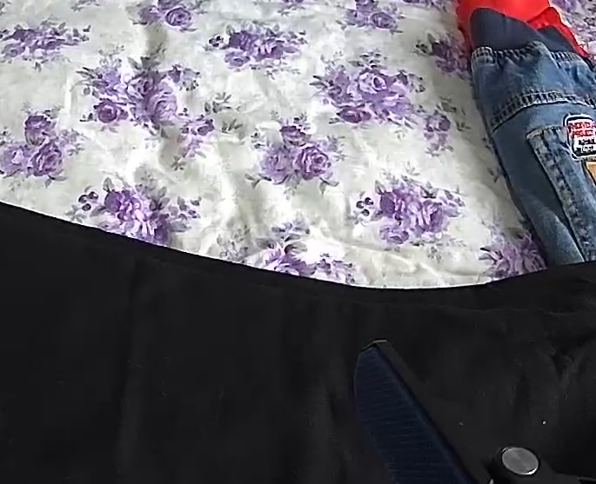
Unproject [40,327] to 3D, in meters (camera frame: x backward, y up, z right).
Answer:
(-0.220, -0.041, -0.114)

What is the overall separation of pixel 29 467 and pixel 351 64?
1.056 ft

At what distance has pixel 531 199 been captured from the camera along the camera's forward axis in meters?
0.31

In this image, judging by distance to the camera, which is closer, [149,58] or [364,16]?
[149,58]

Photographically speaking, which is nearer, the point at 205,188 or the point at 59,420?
the point at 59,420

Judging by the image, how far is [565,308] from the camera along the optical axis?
255 millimetres

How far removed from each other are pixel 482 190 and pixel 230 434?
0.21 meters

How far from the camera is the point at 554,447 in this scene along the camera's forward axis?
0.755 ft

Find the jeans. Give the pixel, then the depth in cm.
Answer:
(575,172), 30.0 cm

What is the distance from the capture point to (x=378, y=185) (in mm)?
314

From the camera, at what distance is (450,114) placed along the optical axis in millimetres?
358

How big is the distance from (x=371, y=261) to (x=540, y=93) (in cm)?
16.5

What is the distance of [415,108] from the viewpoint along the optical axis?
0.35 metres

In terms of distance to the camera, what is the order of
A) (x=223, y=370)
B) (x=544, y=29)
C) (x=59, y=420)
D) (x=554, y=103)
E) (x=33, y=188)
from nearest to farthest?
(x=59, y=420), (x=223, y=370), (x=33, y=188), (x=554, y=103), (x=544, y=29)

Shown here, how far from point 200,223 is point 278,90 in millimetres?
115

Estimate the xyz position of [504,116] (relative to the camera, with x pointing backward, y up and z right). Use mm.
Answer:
(-327, 77, 139)

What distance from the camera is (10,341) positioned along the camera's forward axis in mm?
212

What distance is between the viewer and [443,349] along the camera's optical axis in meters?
0.24
